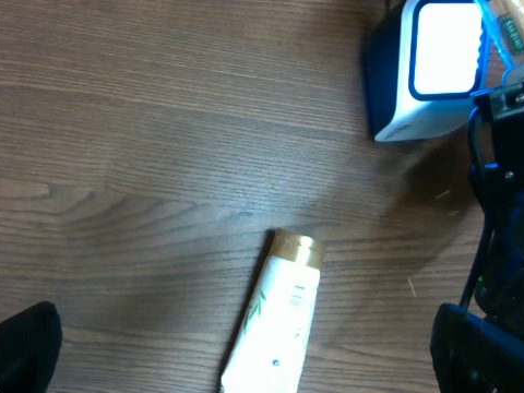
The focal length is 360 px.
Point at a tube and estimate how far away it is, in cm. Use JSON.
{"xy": [263, 370], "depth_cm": 29.9}
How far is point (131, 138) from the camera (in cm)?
33.6
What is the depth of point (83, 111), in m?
0.332
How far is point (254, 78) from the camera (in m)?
0.360
